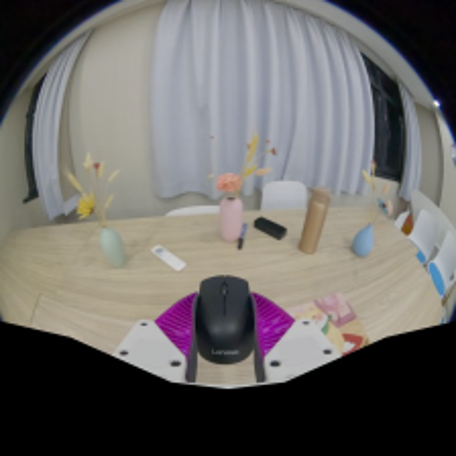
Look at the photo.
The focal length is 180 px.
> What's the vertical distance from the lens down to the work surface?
36.1 cm.
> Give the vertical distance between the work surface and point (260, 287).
0.0 cm.
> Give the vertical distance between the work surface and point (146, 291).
0.0 cm.
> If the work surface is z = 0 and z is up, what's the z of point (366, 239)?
8.1 cm.
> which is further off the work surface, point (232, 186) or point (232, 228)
Point (232, 186).
